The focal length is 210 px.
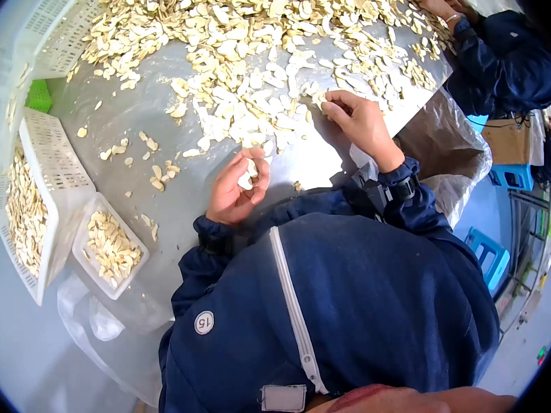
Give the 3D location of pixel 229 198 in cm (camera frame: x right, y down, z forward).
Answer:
(-7.6, -1.3, 34.1)

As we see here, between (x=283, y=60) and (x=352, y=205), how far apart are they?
0.313m

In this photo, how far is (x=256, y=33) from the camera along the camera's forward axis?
0.304 meters

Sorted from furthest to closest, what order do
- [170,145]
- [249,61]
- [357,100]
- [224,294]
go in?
[170,145] > [249,61] > [357,100] > [224,294]

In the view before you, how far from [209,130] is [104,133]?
274 millimetres

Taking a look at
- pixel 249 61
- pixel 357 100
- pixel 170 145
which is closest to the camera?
pixel 357 100

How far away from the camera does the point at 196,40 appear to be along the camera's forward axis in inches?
11.78

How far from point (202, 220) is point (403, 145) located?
1.058 m

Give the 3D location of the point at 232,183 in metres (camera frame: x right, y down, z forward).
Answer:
(-0.069, -0.037, 0.333)

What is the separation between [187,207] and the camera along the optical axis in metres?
0.400

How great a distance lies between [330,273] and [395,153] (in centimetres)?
22.3

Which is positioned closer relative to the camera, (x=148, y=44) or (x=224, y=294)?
(x=224, y=294)

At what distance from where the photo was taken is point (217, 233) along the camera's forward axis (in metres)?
0.361

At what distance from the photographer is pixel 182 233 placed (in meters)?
0.414

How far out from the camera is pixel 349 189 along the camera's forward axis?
0.397 meters

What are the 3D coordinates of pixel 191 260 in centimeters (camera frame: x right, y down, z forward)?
(-15.2, 10.0, 36.0)

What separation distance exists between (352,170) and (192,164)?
0.313 m

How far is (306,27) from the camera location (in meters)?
0.310

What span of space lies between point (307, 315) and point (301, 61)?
406 mm

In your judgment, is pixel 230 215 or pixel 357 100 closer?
pixel 357 100

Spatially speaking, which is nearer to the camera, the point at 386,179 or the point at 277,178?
the point at 386,179

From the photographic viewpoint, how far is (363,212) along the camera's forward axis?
1.342 ft

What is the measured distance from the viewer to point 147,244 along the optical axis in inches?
16.42
